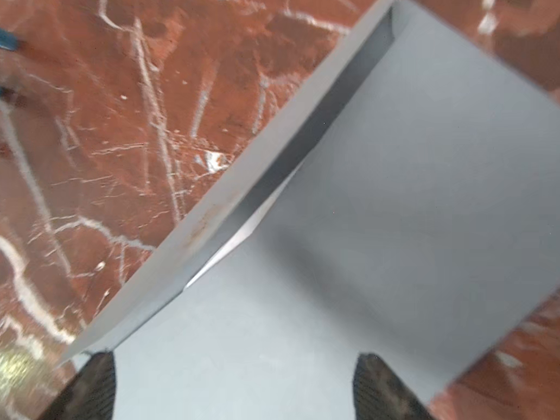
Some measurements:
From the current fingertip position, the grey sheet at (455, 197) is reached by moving 8.0 centimetres to the right, 1.7 centimetres up and 5.1 centimetres forward.
